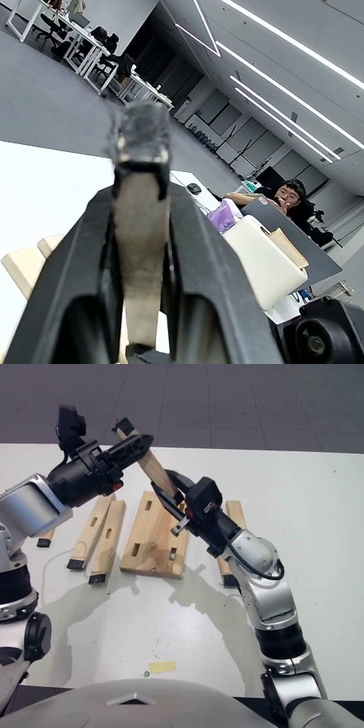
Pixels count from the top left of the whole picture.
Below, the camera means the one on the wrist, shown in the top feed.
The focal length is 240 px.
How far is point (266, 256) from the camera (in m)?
0.65
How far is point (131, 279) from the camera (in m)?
0.07
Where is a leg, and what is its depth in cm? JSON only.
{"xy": [142, 245], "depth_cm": 6.3}
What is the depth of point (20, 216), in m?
0.38
